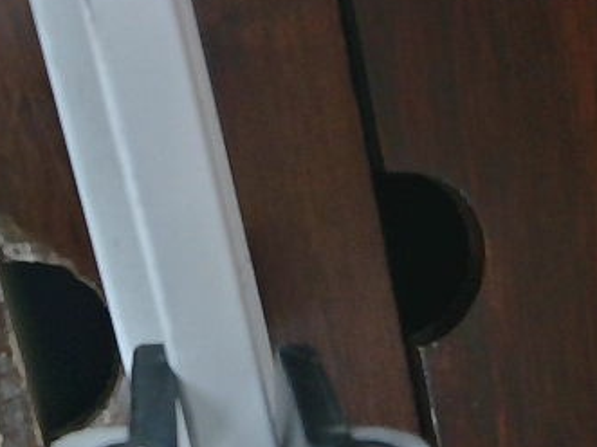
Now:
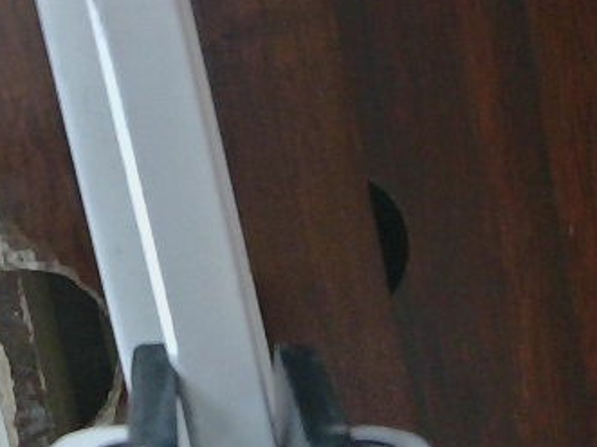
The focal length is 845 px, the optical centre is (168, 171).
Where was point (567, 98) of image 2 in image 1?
out of view
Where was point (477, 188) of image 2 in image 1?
[571, 186]
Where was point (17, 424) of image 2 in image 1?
out of view
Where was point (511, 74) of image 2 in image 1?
out of view
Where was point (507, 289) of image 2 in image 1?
out of view
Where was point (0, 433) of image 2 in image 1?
out of view
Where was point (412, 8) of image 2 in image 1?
out of view
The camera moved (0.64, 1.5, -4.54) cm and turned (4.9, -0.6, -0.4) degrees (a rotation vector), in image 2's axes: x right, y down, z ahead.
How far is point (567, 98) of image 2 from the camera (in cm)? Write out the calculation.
Same point in image 1: out of view, so can't triangulate
Depth by eye ≈ 22.9 cm
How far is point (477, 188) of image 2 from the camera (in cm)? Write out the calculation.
Same point in image 1: (571, 186)
Lens distortion: small
Without the rotation = (571, 186) rotated by (-4.9, 0.6, 0.4) degrees = (584, 262)
Shift in x = 584 - 477 = 107 px
Pixels from centre = 584 - 168 = 416 px
Depth = (focal length × move right - pixels from centre × move ahead) / shift = (845 × 0.64 - 416 × (-4.54)) / 107 = (540.8 - (-1888.64)) / 107 = 2429.44 / 107 = 22.7 cm
